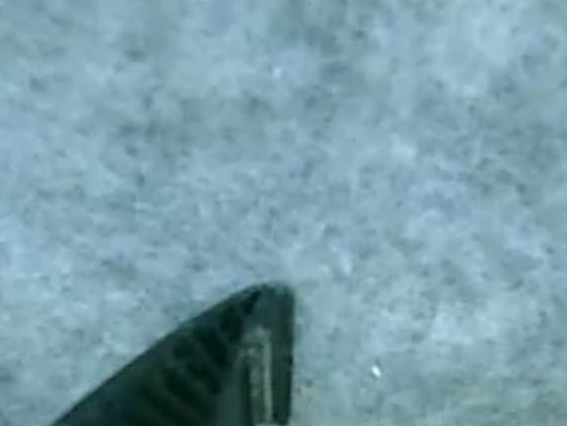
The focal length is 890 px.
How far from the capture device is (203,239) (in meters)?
0.128

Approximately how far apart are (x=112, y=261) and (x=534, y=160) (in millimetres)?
61

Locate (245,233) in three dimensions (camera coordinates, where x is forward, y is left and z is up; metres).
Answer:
(0.127, 0.005, -0.003)

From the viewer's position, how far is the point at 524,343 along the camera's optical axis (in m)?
0.129

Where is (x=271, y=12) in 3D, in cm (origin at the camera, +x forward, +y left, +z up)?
(11.2, 0.2, 2.5)

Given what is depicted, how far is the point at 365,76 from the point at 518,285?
3.7 cm

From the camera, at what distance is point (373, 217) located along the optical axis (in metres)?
0.124

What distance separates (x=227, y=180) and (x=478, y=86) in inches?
1.43

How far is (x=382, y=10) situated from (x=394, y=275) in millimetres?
38

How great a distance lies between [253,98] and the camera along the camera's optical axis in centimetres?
11.8

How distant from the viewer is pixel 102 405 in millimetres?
102

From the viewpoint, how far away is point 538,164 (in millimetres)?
118

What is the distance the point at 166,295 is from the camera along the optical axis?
0.434ft

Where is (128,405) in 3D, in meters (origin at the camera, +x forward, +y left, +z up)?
(0.102, 0.017, -0.021)

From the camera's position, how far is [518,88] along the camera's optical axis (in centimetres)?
11.3

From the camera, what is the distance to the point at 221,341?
0.367 ft

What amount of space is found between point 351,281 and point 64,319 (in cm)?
4.2
